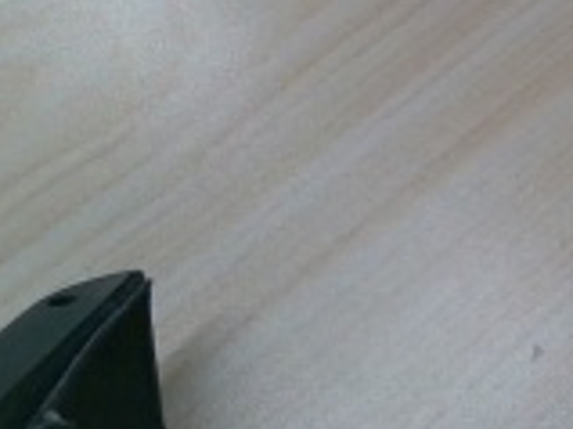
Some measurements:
1. How far away does the spot at pixel (x=5, y=405) sit from the point where this was shot?
0.073 m
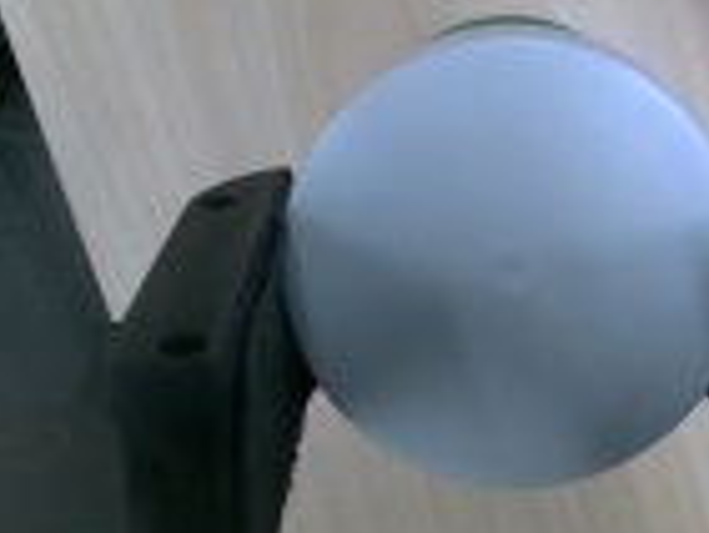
2. How far away does the spot at pixel (x=178, y=480) sit from the point where this was shot?
0.075 m
